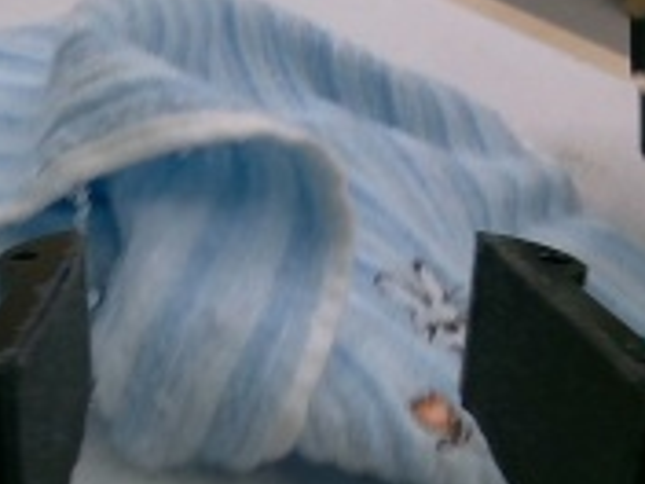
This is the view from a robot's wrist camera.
Find the distance between the towel at 214,240 and the camera. 6.4 inches
What depth does the camera see the spot at pixel 349,449 at? 6.1 inches
What's the distance to the spot at pixel 221,419 from the camera position? 6.0 inches
